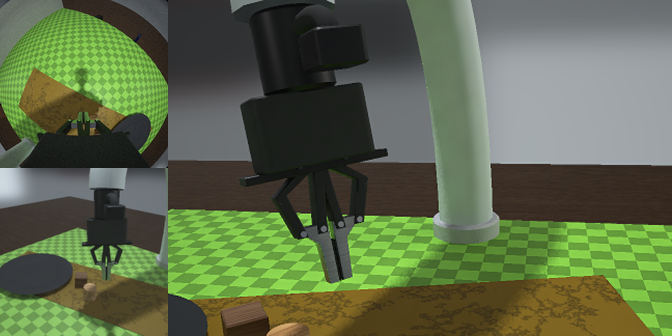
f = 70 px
Q: distance between the plate near column 136, row 129 and the spot at column 132, row 34 (cm)? Just the number.

222

How far apart are the spot at column 157, row 115 and the spot at column 121, row 24 in real space, point to point (cm)? Just the number.

234

distance the spot at column 114, row 41 and the spot at column 86, row 60
(in cm) Just the number.

17

how far is the spot at column 30, row 26 from the spot at column 144, row 73 in real life
(in cm) Just the number.

75

What depth would a depth sensor at the camera report for the spot at column 132, row 34 (cm)? Just the number.

137

